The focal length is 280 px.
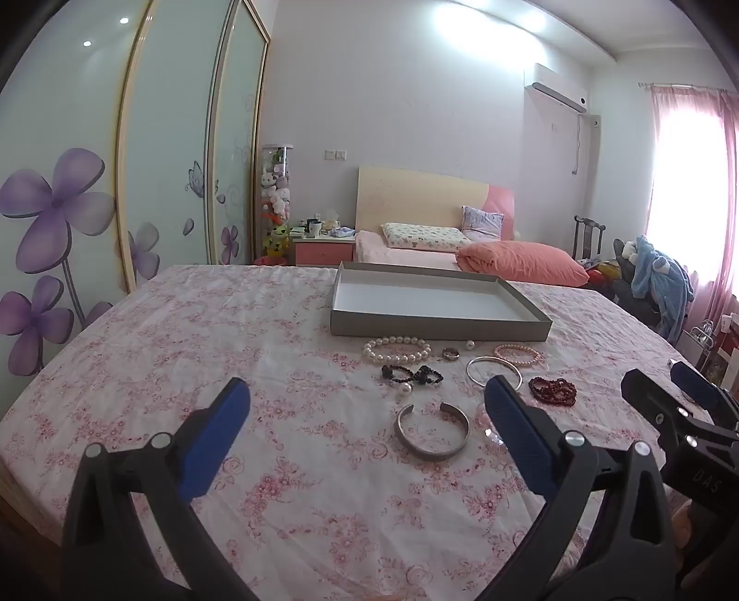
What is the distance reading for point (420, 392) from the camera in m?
0.27

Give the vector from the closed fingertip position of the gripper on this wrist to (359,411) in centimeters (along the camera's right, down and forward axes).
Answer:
(-0.8, 6.5, 11.3)

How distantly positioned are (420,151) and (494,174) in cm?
76.1

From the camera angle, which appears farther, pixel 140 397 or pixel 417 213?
pixel 417 213

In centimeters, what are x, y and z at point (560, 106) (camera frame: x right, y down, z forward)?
(210.0, -212.8, 198.6)

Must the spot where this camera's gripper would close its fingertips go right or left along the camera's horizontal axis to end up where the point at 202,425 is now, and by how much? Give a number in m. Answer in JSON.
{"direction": "left", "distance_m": 0.050}

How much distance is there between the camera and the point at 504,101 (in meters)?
1.99

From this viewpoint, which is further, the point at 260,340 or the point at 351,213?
the point at 351,213

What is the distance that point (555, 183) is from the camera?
2365 millimetres

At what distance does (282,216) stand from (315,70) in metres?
1.34

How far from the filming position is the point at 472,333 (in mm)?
361

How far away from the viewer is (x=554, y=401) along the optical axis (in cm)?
25.1

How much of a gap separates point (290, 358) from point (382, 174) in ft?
7.20

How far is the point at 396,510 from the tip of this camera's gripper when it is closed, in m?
0.11

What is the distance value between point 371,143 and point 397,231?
82.7cm

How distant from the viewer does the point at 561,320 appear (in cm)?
45.6

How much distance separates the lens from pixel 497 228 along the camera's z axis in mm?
2308

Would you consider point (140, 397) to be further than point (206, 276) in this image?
No

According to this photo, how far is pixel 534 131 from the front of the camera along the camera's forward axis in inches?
83.56

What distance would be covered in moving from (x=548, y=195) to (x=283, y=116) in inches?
106.44

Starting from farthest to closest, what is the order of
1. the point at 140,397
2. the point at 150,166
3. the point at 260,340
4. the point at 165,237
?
1. the point at 165,237
2. the point at 150,166
3. the point at 260,340
4. the point at 140,397

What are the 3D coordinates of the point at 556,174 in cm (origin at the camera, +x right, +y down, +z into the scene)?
(201.4, -135.5, 232.7)

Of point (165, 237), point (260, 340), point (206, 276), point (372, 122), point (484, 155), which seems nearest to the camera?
point (260, 340)

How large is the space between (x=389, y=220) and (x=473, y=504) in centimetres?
232.6

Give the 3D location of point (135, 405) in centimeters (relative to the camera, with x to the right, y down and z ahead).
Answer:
(-22.8, 10.1, 19.3)

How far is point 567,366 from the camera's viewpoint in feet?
1.04

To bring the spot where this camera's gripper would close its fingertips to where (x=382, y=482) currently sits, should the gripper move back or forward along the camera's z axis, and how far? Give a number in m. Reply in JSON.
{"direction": "forward", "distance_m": 0.046}
